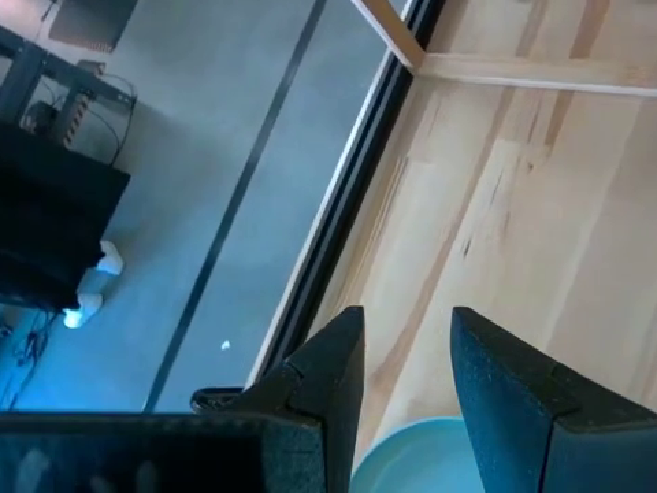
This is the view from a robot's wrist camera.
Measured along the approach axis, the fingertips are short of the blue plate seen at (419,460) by 14 centimetres.
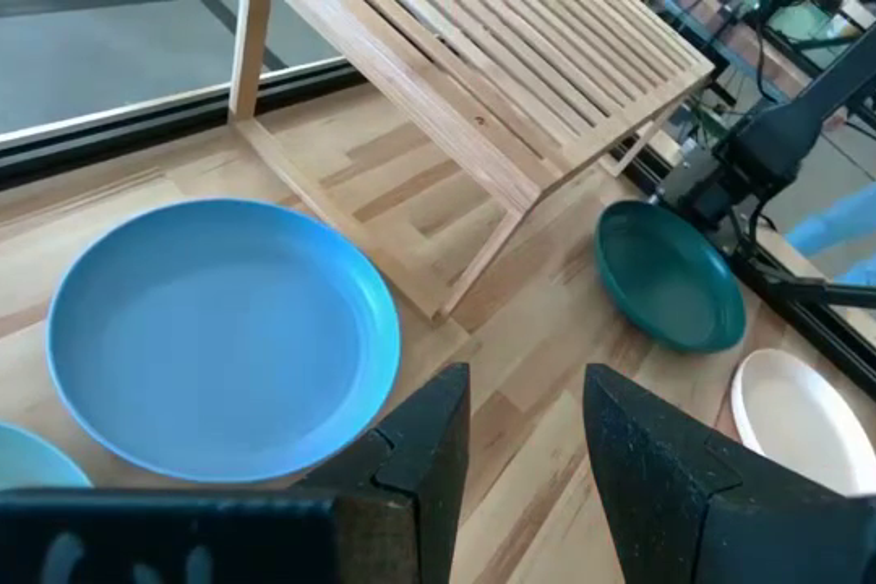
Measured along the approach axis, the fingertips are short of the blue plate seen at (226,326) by 22 centimetres.
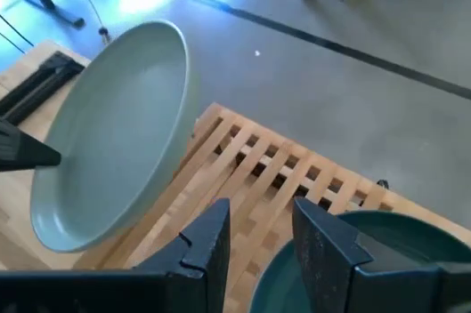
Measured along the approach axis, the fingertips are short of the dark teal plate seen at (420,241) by 10 centimetres.
